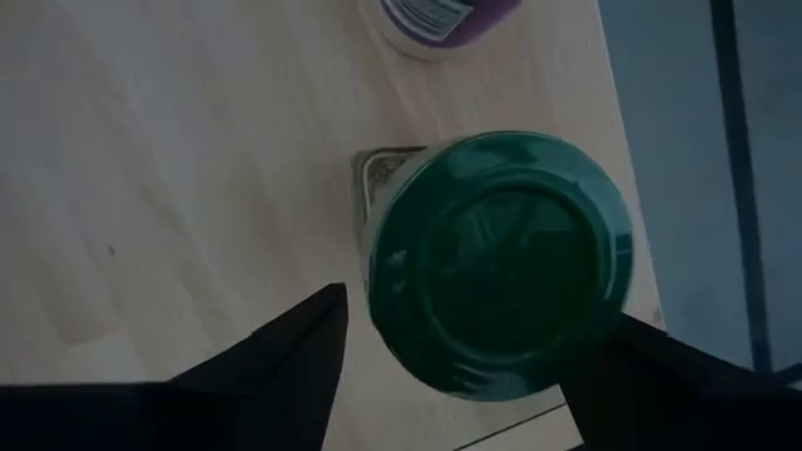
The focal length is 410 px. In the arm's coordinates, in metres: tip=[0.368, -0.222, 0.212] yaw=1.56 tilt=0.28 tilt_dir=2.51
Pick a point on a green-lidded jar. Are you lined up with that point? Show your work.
Green-lidded jar: at (495, 264)
Going straight down, the gripper lands at: (443, 296)
Error right in the image ≈ -0.002 m
Error up in the image ≈ 0.018 m
Image right, in the arm's axes = (cos(yaw), sin(yaw)) = (cos(1.56), sin(1.56)) = (0.011, 1.000)
Image up, in the arm's axes = (-sin(yaw), cos(yaw)) = (-1.000, 0.011)
Move = error right * image right + error up * image up = -0.002 * (0.011, 1.000) + 0.018 * (-1.000, 0.011) = (-0.018, -0.002) m
Goal = tip + move = (0.368, -0.222) + (-0.018, -0.002) = (0.350, -0.224) m
Length of the move = sqrt((-0.018)^2 + (-0.002)^2) = 0.018 m
Lined up (within 0.02 m)? 0.018 < 0.02, so yes
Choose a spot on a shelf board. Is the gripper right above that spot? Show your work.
Shelf board: at (177, 150)
Going straight down, the gripper lands at: (443, 296)
Error right in the image ≈ -0.085 m
Error up in the image ≈ 0.040 m
Image right, in the arm's axes = (cos(yaw), sin(yaw)) = (cos(1.56), sin(1.56)) = (0.011, 1.000)
Image up, in the arm's axes = (-sin(yaw), cos(yaw)) = (-1.000, 0.011)
Move = error right * image right + error up * image up = -0.085 * (0.011, 1.000) + 0.040 * (-1.000, 0.011) = (-0.041, -0.085) m
Goal = tip + move = (0.368, -0.222) + (-0.041, -0.085) = (0.327, -0.307) m
Length of the move = sqrt((-0.041)^2 + (-0.085)^2) = 0.094 m
Lined up (within 0.02 m)? 0.094 >= 0.02, so no
